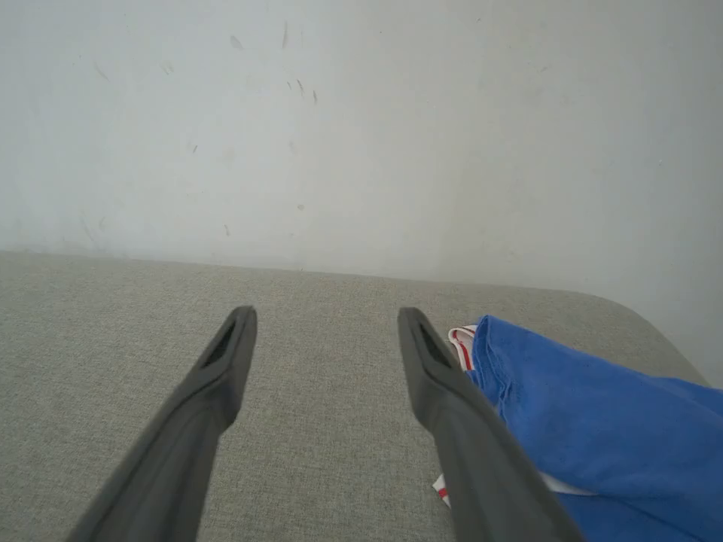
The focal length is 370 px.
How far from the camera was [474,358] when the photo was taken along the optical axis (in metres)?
0.31

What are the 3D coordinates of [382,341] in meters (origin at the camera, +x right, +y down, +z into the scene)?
(0.019, 0.066, 0.352)

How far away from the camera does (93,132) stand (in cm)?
51.4

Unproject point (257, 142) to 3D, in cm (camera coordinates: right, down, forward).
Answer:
(-14.4, -17.8, 50.4)

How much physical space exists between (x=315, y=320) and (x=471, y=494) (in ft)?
1.03

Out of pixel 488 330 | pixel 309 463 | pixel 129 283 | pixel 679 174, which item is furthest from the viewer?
pixel 679 174

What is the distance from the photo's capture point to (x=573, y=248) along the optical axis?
0.55 metres

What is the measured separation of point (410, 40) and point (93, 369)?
46.8 centimetres

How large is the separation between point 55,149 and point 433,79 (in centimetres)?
57.2

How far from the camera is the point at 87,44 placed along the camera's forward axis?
1.477ft

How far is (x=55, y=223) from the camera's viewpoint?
60.8 cm

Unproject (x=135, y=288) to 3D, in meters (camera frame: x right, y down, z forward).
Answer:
(-0.260, 0.021, 0.405)

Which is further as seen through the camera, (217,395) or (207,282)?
(207,282)

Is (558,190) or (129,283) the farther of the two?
(558,190)

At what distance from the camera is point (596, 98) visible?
0.45m

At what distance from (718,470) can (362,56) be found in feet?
1.58

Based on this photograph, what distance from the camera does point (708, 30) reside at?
0.40m

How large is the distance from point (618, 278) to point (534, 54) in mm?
342

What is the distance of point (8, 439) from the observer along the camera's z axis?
23.0cm

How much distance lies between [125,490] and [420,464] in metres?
0.23

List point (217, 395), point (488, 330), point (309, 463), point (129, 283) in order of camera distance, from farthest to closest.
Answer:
point (129, 283)
point (488, 330)
point (309, 463)
point (217, 395)

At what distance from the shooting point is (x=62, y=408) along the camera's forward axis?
25.5 cm
